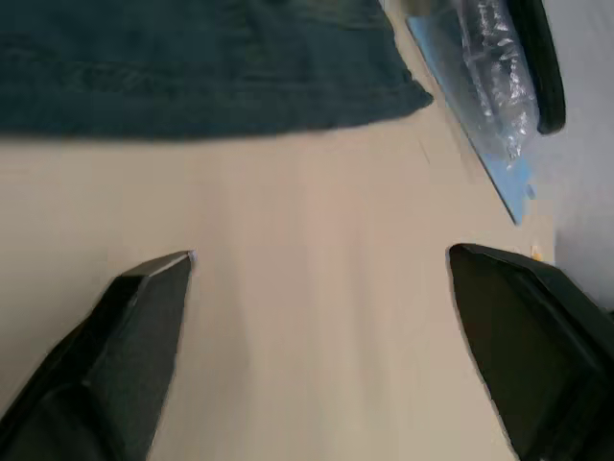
Tell me the distance from the viewpoint to pixel (487, 300). Answer: Roughly 80 mm
How far is pixel (330, 318) from me, looking through this camera? Answer: Roughly 188 mm
Estimate the true distance between pixel (334, 67) and pixel (487, 300). Answer: Roughly 212 mm
